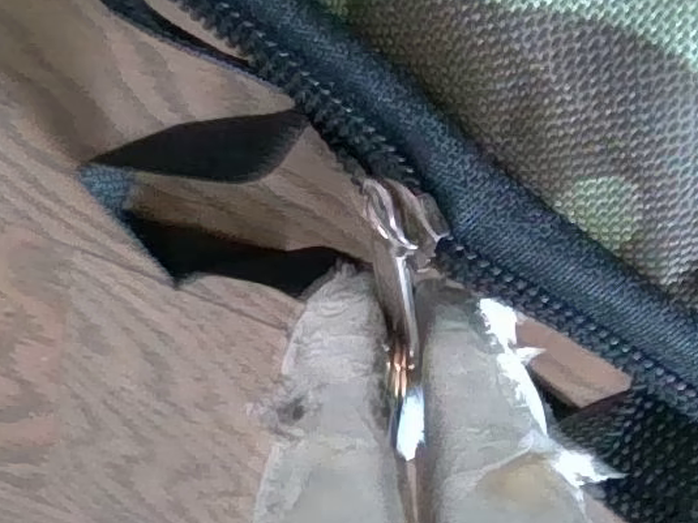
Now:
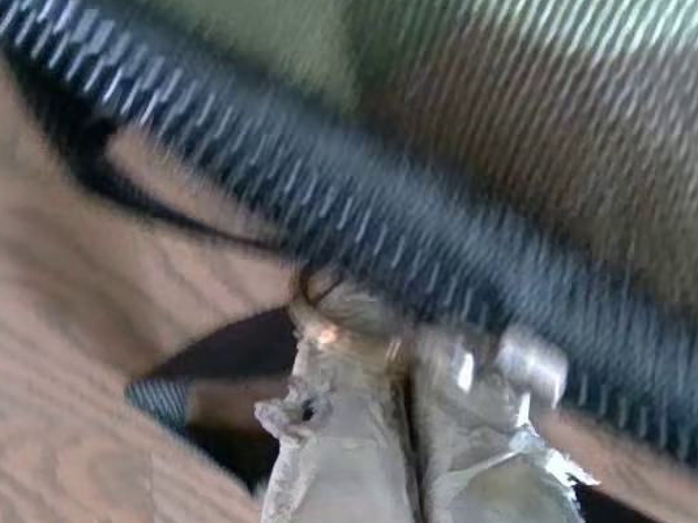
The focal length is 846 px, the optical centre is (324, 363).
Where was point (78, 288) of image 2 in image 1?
[22, 82]
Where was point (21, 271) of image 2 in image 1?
out of view
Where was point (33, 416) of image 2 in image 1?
out of view
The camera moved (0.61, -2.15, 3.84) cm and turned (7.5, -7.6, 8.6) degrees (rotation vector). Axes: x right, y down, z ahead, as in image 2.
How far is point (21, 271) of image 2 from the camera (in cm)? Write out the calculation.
In image 1: out of view, so can't triangulate
Depth ≈ 31.2 cm
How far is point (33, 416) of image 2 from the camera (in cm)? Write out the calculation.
In image 1: out of view, so can't triangulate
Depth ≈ 33.3 cm
